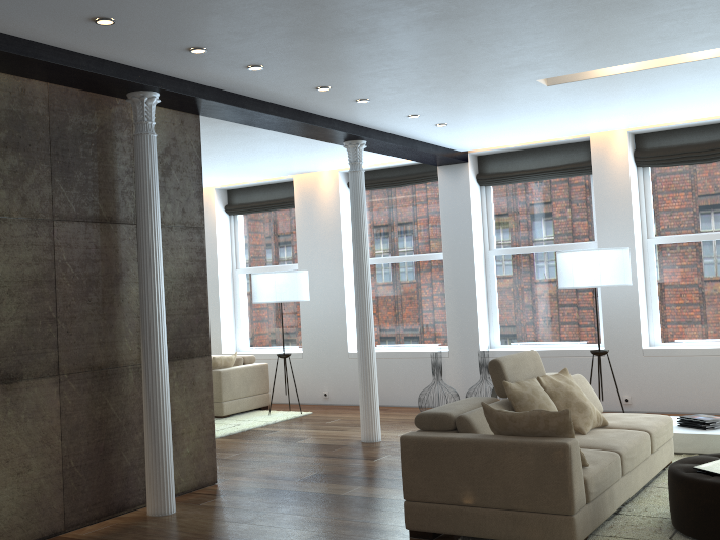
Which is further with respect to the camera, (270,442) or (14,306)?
(270,442)

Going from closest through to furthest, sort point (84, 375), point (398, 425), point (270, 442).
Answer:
point (84, 375) < point (270, 442) < point (398, 425)

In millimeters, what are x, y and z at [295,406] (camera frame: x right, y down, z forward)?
(-839, 1765, 11705)

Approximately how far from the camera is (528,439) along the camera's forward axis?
195 inches

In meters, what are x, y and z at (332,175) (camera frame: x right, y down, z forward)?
(-0.36, -1.22, 11.63)

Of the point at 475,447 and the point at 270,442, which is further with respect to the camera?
the point at 270,442

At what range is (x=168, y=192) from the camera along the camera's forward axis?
6720 millimetres

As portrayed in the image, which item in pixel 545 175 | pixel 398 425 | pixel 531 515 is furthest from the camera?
pixel 545 175

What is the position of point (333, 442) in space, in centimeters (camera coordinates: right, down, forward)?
(-26, 166, 871)

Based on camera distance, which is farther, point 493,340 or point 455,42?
point 493,340

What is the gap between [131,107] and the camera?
643 centimetres

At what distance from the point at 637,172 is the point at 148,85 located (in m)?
6.04

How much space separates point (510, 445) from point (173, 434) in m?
2.76

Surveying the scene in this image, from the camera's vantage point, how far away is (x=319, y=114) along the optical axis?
7825mm

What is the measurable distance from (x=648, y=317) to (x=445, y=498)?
5.60 m

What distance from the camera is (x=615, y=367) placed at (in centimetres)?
987

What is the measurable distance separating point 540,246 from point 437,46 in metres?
5.19

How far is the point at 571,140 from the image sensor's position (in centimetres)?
1020

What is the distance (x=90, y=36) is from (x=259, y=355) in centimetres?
753

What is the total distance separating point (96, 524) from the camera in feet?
19.4

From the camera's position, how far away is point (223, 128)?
8.20m

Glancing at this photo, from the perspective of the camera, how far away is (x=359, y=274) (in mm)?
8672

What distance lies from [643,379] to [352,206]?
12.1 ft
